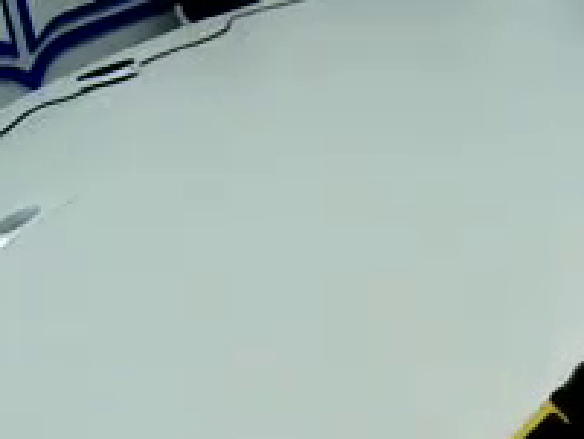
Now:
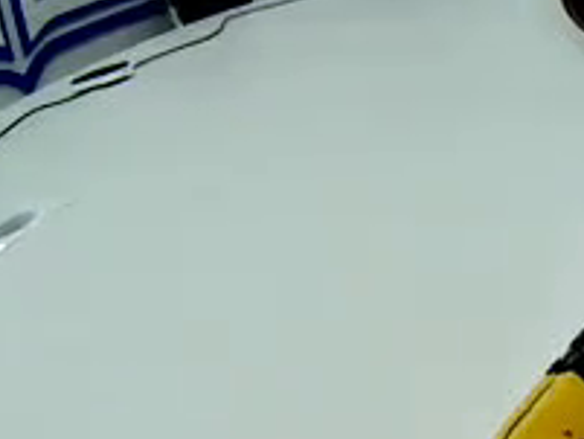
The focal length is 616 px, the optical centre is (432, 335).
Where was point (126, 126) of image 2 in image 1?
[131, 124]
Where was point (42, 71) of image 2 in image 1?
[47, 67]
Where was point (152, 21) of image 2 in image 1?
[158, 19]
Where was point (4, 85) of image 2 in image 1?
[9, 81]
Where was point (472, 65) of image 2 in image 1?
[478, 67]
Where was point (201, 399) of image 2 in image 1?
[205, 397]
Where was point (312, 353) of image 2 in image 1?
[316, 352]
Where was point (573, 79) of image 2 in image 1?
[579, 83]
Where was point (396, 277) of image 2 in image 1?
[401, 278]
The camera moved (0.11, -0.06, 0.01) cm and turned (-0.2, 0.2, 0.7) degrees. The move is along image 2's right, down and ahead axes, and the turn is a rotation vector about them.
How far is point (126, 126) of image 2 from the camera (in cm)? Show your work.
Match in image 1: (131, 124)
Lens distortion: too large to triangulate
Depth by eye ≈ 51.6 cm
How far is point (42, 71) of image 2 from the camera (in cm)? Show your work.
Match in image 1: (47, 67)
Lens distortion: too large to triangulate
Depth by eye ≈ 179.4 cm
